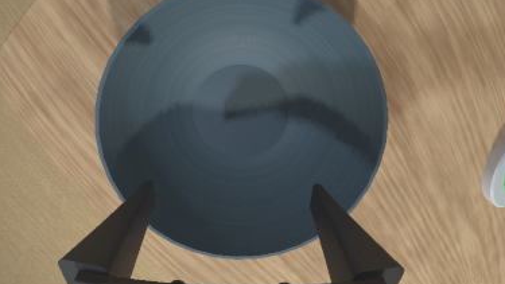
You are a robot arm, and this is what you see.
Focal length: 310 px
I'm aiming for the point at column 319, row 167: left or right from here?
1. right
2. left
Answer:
1
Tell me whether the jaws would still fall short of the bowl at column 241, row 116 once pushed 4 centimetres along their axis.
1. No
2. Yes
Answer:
2
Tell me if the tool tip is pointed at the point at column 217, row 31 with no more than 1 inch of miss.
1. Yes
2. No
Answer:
2
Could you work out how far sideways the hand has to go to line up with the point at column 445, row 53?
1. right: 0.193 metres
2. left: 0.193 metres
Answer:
1
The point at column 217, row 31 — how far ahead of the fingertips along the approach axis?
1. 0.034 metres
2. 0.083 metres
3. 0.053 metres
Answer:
2
